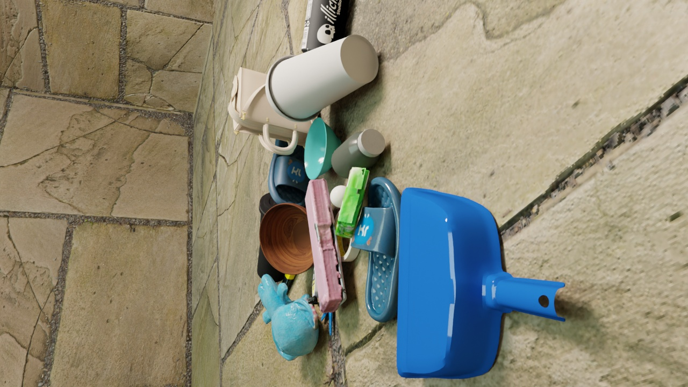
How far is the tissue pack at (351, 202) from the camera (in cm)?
78.8
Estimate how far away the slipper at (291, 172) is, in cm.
109.0
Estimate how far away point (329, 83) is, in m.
0.831
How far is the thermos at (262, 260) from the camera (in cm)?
114.7
